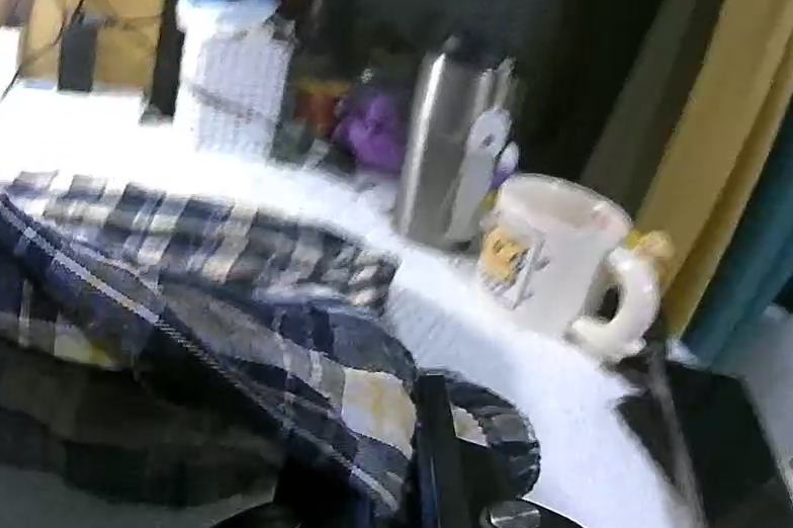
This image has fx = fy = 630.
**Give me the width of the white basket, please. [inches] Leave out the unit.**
3.8

